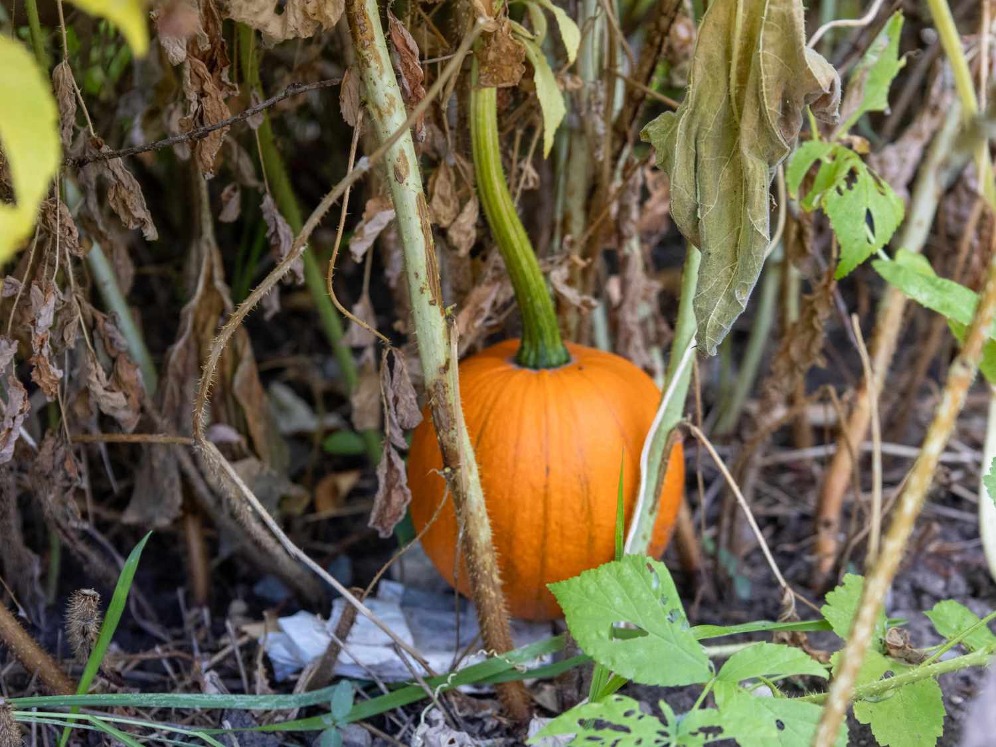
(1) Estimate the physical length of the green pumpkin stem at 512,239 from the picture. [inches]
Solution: 8.8 in.
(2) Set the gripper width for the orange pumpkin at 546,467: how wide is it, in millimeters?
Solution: 204 mm.
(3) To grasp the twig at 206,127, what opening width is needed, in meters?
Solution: 0.007 m.
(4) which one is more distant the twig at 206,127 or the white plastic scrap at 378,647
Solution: The white plastic scrap.
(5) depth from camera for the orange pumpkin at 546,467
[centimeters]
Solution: 101.7 cm.
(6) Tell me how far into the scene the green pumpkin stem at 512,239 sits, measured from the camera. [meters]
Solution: 0.985 m.
